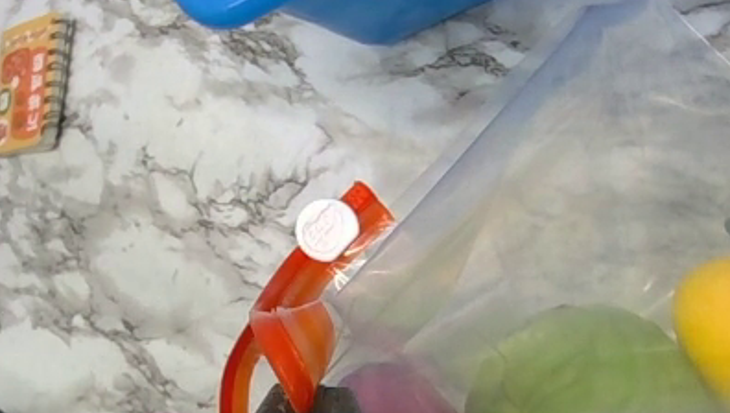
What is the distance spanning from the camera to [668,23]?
14.93 inches

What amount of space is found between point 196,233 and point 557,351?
0.289 meters

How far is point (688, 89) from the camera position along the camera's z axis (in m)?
0.366

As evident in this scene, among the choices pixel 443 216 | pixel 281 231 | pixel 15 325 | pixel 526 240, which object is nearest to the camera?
pixel 526 240

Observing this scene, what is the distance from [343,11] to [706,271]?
20.8 cm

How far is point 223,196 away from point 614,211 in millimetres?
246

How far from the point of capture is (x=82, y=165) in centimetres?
59.2

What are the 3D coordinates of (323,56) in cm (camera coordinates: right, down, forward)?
(-2.5, -8.8, 48.6)

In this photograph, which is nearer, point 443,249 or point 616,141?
point 616,141

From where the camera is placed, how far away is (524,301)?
0.378m

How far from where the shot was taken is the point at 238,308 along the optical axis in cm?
48.2

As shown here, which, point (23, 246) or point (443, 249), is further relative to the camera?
point (23, 246)

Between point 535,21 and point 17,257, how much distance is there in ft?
1.396

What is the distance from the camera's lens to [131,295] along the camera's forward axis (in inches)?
21.08

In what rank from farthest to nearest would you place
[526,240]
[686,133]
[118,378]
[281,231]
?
1. [118,378]
2. [281,231]
3. [526,240]
4. [686,133]

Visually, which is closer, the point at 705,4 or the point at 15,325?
the point at 705,4

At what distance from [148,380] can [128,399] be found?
22mm

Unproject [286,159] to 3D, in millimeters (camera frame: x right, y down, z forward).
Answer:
(-47, -27, 486)

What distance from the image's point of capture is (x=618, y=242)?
362mm

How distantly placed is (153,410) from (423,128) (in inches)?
9.82

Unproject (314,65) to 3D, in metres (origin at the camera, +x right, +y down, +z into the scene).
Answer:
(-0.031, -0.083, 0.490)

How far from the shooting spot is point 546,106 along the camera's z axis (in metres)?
0.399

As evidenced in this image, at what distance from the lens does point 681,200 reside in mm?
353
